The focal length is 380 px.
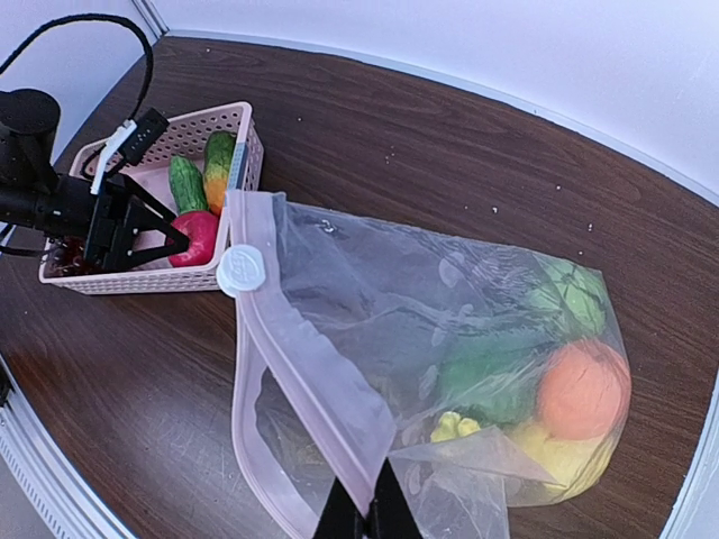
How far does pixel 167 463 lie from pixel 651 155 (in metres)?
0.71

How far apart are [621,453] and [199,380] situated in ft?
1.47

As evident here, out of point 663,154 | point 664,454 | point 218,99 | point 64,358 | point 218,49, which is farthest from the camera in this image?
point 218,49

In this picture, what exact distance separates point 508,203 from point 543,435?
24.4cm

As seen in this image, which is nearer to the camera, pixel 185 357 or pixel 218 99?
pixel 185 357

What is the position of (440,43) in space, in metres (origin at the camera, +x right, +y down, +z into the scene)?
(0.101, -0.298, 0.440)

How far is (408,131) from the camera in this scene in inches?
17.65

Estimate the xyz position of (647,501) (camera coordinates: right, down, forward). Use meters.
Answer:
(0.289, 0.239, 0.262)

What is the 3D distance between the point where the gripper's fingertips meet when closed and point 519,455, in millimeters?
284

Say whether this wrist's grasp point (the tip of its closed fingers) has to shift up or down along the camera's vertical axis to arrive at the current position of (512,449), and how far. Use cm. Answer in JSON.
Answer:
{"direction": "down", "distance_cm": 11.5}

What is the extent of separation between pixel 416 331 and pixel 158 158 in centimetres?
42.0

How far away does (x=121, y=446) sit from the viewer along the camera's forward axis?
1.180ft

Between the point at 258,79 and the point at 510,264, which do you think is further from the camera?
the point at 258,79

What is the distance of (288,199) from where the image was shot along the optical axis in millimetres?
436

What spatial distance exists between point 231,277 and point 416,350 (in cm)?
26.5

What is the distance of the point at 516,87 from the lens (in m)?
0.44

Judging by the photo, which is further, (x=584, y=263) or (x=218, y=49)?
(x=218, y=49)

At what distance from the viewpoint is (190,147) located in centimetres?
45.8

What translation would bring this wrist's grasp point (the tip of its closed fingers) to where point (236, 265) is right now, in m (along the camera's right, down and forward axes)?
(-0.044, -0.055, 0.028)

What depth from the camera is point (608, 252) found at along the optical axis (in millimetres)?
359

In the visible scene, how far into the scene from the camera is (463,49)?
432 mm

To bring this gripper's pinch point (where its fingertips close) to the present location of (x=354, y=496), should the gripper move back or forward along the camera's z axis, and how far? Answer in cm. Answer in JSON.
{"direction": "back", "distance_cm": 2.1}

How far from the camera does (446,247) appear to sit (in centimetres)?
38.8

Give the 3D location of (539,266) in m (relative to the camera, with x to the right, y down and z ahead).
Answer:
(0.180, -0.001, 0.365)

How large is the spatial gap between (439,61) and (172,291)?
462 millimetres

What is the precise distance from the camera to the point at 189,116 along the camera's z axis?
412mm

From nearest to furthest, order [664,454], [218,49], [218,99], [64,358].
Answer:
[664,454]
[64,358]
[218,99]
[218,49]
